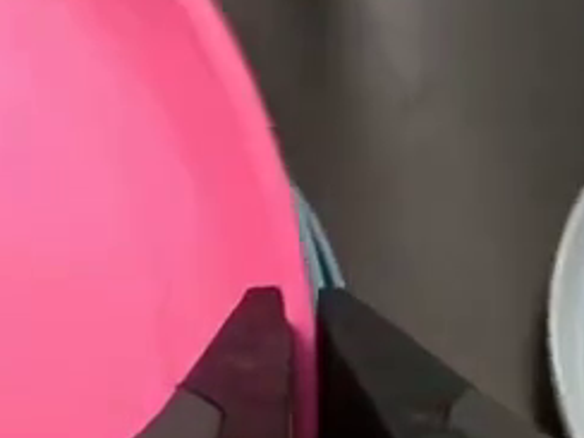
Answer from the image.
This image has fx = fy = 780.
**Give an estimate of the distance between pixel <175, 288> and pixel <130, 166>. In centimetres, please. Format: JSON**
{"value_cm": 2}

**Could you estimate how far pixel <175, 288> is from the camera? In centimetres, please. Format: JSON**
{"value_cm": 12}

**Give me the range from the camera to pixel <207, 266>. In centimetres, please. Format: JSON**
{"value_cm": 12}

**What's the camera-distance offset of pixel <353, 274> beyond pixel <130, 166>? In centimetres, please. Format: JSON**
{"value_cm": 14}

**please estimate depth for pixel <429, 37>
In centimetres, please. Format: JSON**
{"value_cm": 32}

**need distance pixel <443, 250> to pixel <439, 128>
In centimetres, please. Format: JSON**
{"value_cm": 5}

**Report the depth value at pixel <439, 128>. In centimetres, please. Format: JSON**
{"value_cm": 29}

